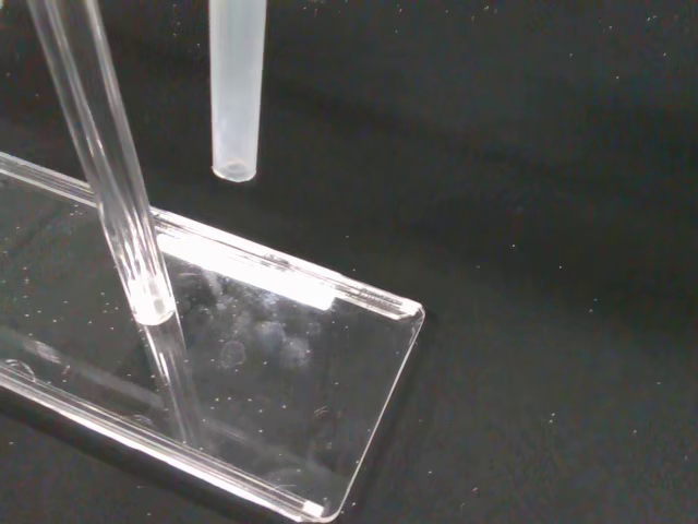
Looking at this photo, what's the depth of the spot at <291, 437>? Its depth is about 237 millimetres.
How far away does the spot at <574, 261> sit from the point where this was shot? Looks like 301 millimetres.
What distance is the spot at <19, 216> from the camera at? Roughly 299 millimetres.
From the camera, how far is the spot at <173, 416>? Looks like 240 millimetres.
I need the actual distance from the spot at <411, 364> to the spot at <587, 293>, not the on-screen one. approx 87 millimetres
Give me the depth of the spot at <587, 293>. Estimated at 289 millimetres.
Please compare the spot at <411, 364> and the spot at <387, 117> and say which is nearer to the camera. I'd say the spot at <411, 364>.
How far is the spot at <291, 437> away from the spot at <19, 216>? I'd say 163 millimetres.
